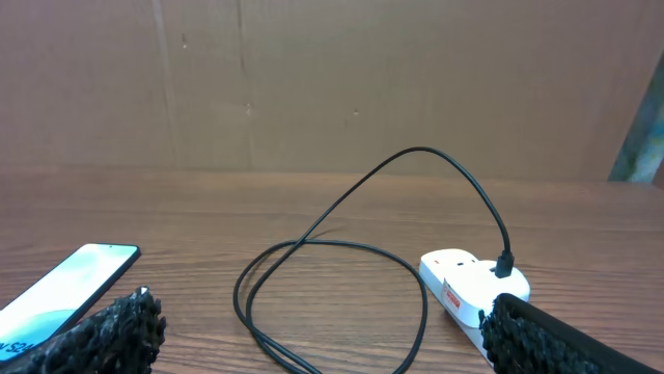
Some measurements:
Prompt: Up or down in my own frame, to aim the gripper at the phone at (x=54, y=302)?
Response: down

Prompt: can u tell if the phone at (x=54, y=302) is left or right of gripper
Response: left

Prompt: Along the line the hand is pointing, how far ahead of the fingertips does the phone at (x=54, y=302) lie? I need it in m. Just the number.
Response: 0.177

